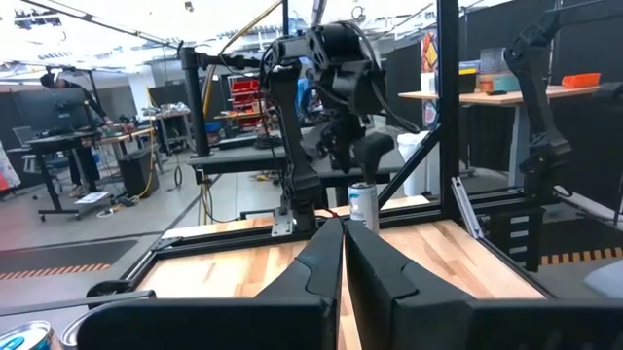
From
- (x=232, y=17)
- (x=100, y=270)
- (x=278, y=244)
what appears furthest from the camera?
(x=232, y=17)

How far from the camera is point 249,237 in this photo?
78.9 cm

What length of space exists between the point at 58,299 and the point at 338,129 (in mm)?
2559

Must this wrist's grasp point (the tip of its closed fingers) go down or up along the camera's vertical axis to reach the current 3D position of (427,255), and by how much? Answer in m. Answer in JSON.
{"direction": "down", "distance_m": 0.139}

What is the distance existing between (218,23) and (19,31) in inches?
104.59

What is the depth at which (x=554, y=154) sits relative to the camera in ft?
2.346

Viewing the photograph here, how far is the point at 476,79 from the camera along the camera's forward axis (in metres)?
2.996

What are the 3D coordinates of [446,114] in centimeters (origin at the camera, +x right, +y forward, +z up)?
(31.4, 74.7, 15.1)

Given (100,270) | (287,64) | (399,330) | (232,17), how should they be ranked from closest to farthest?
(399,330)
(287,64)
(100,270)
(232,17)

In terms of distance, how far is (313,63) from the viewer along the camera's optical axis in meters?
0.535

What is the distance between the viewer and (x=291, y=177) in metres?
0.722

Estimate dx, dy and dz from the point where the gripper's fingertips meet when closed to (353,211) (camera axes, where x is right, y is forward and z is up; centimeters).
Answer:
(7.0, 53.1, -4.9)

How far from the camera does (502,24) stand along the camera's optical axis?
128.08 inches

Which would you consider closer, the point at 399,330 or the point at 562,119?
the point at 399,330

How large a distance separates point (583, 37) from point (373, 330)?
3.307m

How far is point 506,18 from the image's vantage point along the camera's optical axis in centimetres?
321.9

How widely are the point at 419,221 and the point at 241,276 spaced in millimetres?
445

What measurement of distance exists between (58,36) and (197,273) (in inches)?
221.98

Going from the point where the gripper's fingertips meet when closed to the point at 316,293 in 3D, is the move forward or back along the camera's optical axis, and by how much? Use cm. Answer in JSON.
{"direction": "back", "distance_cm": 5.1}

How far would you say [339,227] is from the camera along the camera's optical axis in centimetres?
9.6

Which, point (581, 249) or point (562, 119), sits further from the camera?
point (562, 119)

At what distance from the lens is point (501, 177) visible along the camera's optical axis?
3.278 meters

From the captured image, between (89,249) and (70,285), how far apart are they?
647mm

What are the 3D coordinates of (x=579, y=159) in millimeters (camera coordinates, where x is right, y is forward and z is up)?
(2334, 2742, 158)

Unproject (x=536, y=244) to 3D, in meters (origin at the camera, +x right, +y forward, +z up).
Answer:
(0.595, 0.835, -0.178)

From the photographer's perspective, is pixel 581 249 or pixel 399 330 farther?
pixel 581 249

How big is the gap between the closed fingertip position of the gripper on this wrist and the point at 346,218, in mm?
725
